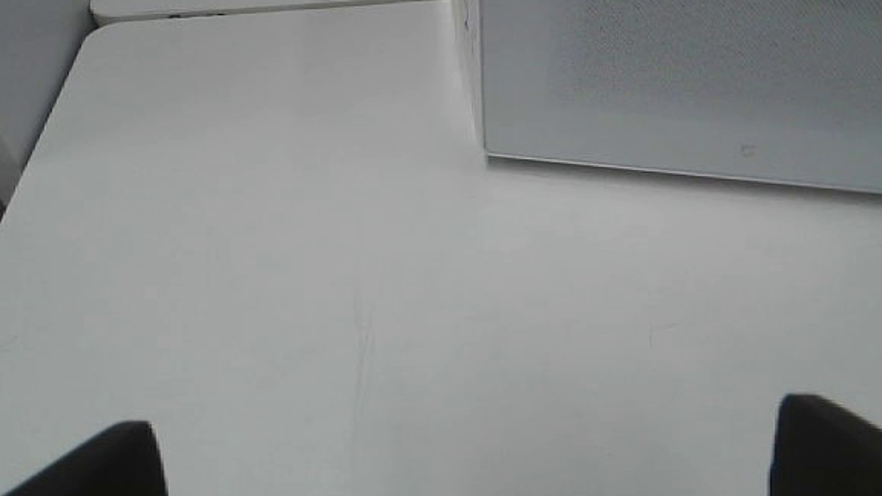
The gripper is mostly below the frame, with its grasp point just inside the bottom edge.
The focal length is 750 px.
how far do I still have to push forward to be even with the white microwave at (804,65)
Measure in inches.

13.9 inches

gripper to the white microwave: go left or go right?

right

